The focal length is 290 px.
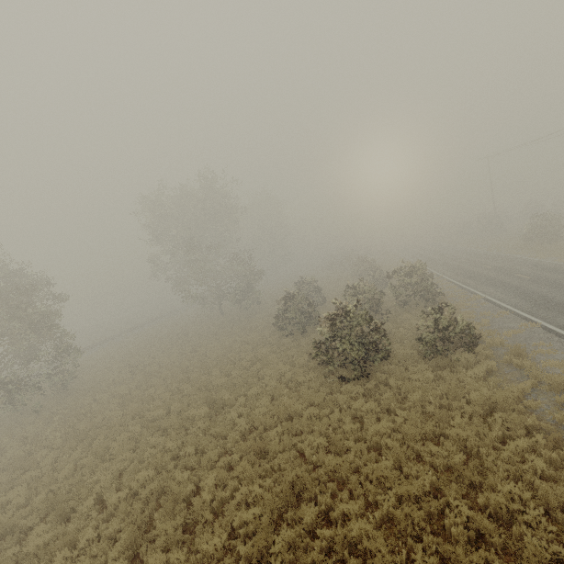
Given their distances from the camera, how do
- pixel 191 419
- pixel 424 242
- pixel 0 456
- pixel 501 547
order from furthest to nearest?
pixel 424 242 > pixel 0 456 > pixel 191 419 > pixel 501 547

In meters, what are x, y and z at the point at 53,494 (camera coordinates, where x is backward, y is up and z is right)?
(-11.61, -8.50, -9.10)

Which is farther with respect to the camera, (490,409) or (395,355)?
(395,355)

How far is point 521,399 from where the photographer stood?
9778 millimetres

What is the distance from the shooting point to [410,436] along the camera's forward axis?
9.20 metres

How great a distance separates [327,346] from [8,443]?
1905cm

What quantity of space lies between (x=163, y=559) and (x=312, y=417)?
240 inches

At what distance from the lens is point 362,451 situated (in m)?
9.22

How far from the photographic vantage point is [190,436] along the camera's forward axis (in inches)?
486

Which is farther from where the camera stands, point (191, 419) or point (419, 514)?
point (191, 419)

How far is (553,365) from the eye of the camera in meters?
11.0

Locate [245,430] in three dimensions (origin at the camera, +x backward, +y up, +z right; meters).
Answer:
(-12.45, -6.35, -1.55)

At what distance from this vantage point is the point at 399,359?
47.6 ft

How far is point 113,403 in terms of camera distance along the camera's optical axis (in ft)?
62.0

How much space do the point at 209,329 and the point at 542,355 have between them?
93.0 feet

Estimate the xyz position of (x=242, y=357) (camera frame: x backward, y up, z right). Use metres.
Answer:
(-20.84, -5.44, -2.85)

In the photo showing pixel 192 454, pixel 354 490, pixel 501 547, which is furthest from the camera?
pixel 192 454

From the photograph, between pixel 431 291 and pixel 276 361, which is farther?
pixel 431 291

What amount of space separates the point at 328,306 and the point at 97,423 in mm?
19556

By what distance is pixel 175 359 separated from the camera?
24109 mm

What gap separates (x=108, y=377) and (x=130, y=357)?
15.3ft
